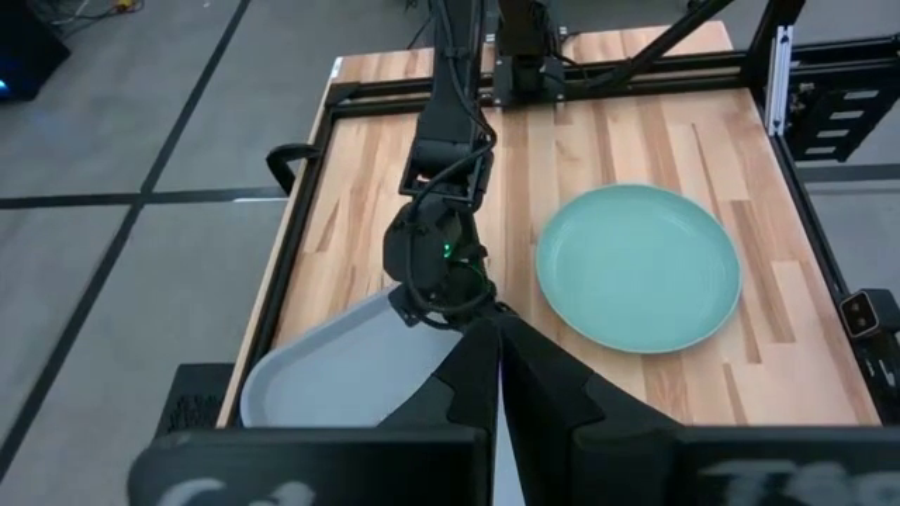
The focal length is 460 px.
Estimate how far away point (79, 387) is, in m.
1.620
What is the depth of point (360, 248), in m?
0.701
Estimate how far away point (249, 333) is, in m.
0.629
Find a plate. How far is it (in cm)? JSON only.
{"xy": [639, 266], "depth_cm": 60.7}
